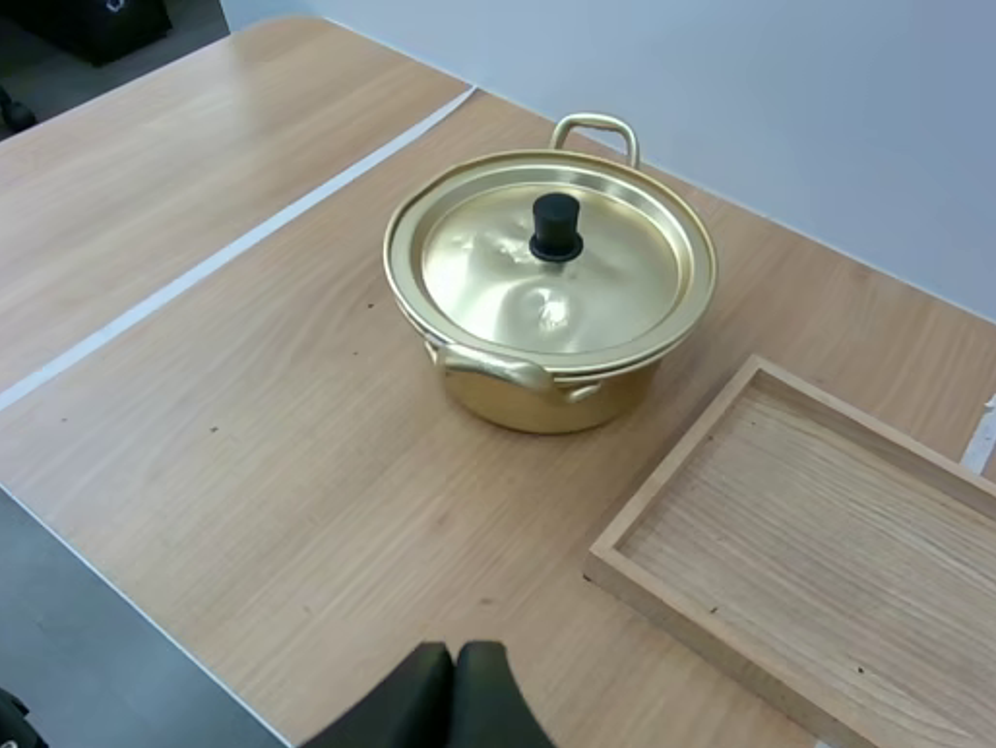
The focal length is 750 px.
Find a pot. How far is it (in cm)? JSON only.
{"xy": [549, 289], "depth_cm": 36.7}
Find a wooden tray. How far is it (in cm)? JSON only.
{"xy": [890, 582], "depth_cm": 35.8}
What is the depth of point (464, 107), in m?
0.592
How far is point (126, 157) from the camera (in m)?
0.538
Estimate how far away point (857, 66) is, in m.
0.425
